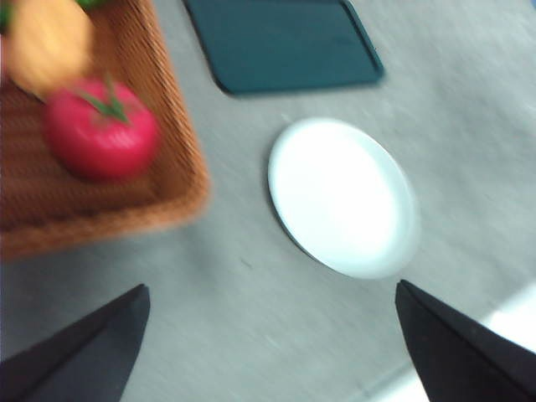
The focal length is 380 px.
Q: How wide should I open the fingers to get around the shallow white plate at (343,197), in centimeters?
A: 20.9
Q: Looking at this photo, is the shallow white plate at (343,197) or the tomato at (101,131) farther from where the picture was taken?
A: shallow white plate
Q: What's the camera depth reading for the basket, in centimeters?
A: 31.4
